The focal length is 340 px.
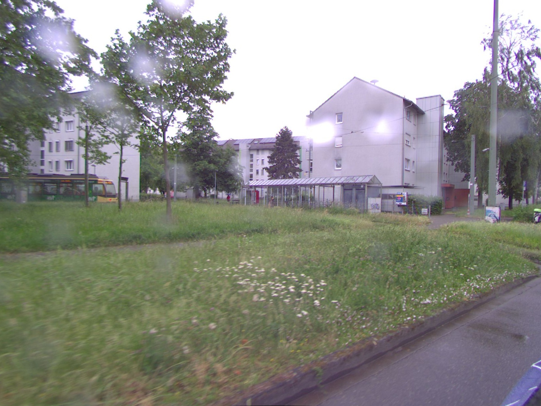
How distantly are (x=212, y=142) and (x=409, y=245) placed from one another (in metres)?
42.1

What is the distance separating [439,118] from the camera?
1505 inches

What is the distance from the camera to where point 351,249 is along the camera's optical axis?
620 cm

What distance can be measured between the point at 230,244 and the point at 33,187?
38.7m

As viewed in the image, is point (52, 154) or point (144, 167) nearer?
point (52, 154)

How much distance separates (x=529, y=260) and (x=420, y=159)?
115 feet

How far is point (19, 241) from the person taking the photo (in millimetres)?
8507

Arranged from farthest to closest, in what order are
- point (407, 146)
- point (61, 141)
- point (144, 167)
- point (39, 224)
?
point (144, 167) → point (61, 141) → point (407, 146) → point (39, 224)

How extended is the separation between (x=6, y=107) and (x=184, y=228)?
7.55 m

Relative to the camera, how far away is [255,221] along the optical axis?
533 inches

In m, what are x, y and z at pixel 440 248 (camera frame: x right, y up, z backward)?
(3.17, -0.82, -6.25)

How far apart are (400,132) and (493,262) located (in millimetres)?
31154

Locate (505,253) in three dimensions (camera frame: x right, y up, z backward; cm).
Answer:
(525, -108, -746)

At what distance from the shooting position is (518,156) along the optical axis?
3498 cm

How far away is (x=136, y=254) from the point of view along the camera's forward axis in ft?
20.5

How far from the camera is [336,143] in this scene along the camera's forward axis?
3979 centimetres

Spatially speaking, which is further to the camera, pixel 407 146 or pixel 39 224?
pixel 407 146

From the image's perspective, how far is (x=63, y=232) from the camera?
31.3ft

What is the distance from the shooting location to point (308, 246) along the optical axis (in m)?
6.92

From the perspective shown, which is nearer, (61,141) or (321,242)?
(321,242)

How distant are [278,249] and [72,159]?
161 ft

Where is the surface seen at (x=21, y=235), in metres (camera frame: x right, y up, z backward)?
(-6.36, -0.80, -8.66)

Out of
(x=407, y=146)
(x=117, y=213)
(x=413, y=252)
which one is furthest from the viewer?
(x=407, y=146)
